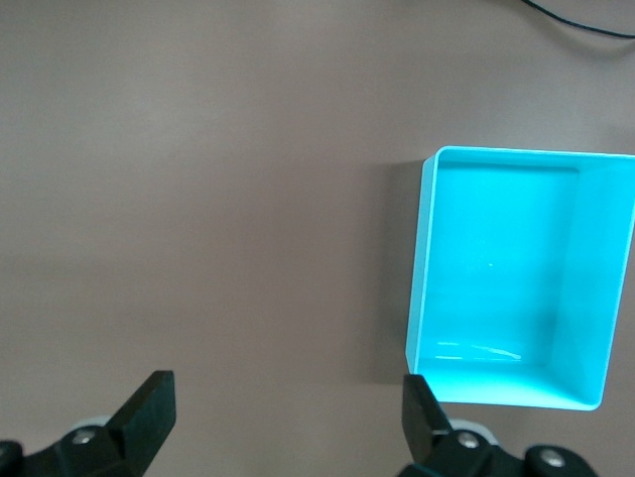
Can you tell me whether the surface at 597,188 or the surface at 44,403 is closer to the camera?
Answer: It looks like the surface at 597,188 is nearer.
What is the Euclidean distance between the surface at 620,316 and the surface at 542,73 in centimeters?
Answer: About 37.3 cm.
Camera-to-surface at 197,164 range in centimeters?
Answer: Around 55.9 cm.
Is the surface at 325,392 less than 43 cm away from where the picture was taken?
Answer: No
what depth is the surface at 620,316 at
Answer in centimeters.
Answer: Roughly 57.5 cm from the viewpoint.
